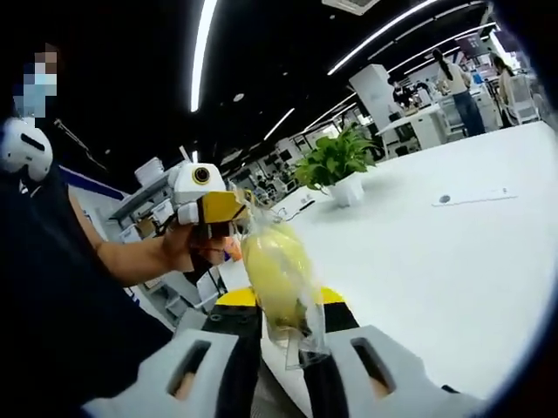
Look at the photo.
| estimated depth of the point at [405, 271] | 29.7 cm |
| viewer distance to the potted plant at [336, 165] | 69.4 cm |
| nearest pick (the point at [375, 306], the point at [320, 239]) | the point at [375, 306] |
